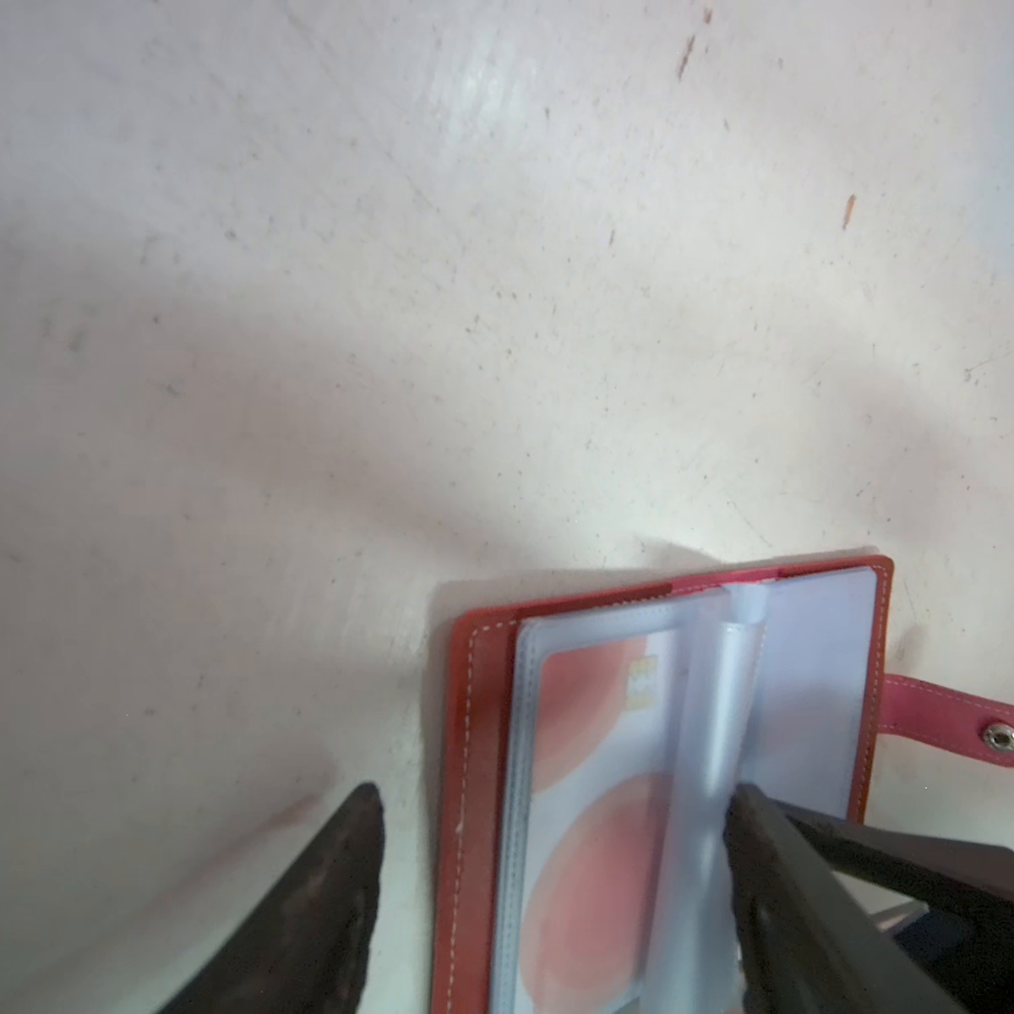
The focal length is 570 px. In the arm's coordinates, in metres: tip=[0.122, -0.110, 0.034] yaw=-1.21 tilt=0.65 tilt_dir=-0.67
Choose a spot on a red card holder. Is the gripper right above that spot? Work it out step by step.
Red card holder: pixel (914, 709)
Where the gripper would land: (485, 753)
Gap right in the picture ≈ 0.162 m
Gap up in the picture ≈ -0.033 m (as if seen from straight overhead; perspective puts the point's pixel above the landing spot)
Picture right, in the arm's axes = (cos(yaw), sin(yaw)) = (cos(-1.21), sin(-1.21)) = (0.353, -0.936)
Picture up, in the arm's axes = (-sin(yaw), cos(yaw)) = (0.936, 0.353)
Move = gap right × picture right + gap up × picture up = 0.162 × (0.353, -0.936) + (-0.033) × (0.936, 0.353) = (0.026, -0.163) m
New position = tip + move = (0.122, -0.110) + (0.026, -0.163) = (0.148, -0.273) m
Length of the move = √(0.026² + (-0.163)²) = 0.165 m
Lined up (within 0.02 m)? 0.165 ≥ 0.02, so no
